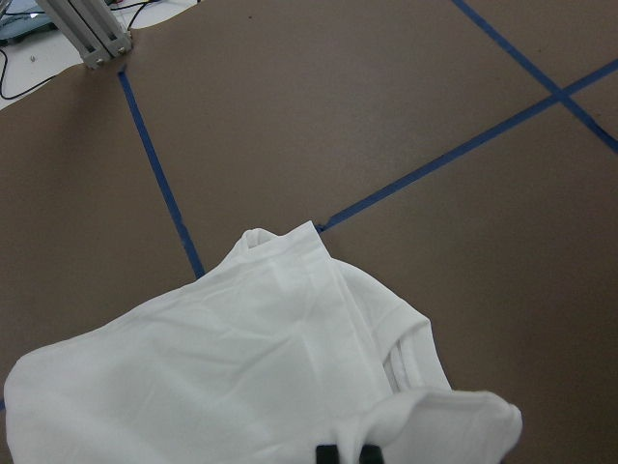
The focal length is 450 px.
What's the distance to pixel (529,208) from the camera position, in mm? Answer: 393 millimetres or so.
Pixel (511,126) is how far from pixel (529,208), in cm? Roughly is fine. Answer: Best guess: 9 centimetres.
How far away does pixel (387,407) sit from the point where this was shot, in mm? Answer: Somewhere near 207 millimetres.
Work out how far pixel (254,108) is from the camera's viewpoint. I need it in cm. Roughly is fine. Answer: The camera is 51 centimetres from pixel (254,108).
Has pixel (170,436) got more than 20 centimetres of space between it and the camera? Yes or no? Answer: Yes.
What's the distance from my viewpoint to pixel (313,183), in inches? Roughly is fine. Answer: Maybe 18 inches.
